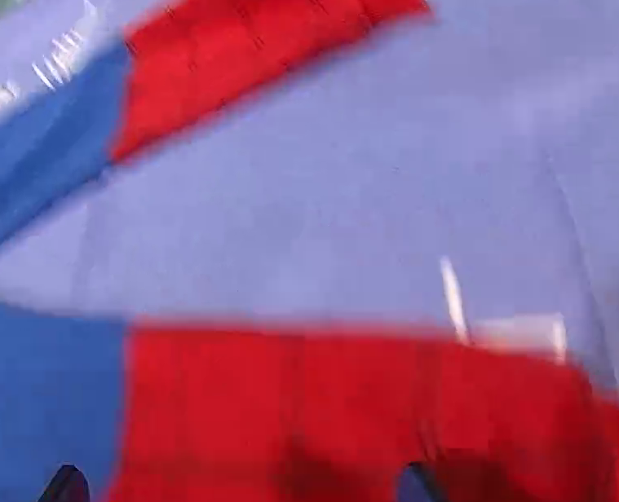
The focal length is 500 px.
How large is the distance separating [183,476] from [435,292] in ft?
0.388

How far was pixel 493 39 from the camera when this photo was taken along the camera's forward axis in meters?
0.260

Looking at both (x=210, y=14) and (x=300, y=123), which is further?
(x=210, y=14)

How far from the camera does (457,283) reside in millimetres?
188

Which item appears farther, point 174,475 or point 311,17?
point 311,17

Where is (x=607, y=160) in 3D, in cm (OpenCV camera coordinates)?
(13.4, -4.6, 19.6)

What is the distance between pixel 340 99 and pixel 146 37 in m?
0.182

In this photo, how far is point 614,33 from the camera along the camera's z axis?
0.239 metres

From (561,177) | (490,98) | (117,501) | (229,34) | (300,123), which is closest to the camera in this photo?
(117,501)

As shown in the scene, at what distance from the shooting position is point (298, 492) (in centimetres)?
15.3

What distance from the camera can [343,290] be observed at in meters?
0.204

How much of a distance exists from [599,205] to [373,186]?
10.2 cm

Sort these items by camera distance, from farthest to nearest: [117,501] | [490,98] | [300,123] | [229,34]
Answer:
[229,34] > [300,123] > [490,98] > [117,501]

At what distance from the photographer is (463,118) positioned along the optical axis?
0.235 meters

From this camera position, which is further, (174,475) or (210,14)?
(210,14)

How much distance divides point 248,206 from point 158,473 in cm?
13.5

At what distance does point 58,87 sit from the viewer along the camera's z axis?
39.9 cm

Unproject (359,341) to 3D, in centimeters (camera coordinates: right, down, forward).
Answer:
(1.9, 3.3, 18.3)

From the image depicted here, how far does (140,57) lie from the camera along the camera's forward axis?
35.8 centimetres

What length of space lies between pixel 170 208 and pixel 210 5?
157mm

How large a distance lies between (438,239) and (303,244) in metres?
0.060

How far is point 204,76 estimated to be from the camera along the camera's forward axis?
0.315 m

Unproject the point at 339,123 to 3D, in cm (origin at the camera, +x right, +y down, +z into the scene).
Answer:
(1.7, -6.8, 26.1)
